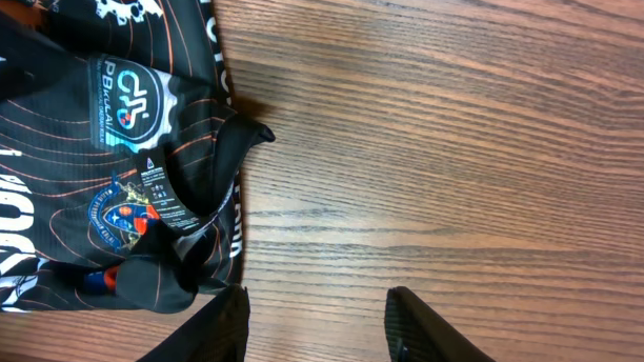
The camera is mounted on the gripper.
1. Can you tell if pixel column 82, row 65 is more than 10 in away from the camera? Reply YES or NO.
NO.
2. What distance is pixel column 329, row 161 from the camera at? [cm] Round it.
I'd estimate 19 cm.
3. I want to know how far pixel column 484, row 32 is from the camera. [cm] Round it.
Approximately 16 cm.
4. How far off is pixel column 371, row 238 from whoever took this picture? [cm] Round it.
Roughly 21 cm.
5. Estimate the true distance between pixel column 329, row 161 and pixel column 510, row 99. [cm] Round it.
Roughly 10 cm in a straight line.
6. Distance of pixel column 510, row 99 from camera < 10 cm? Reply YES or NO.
NO.
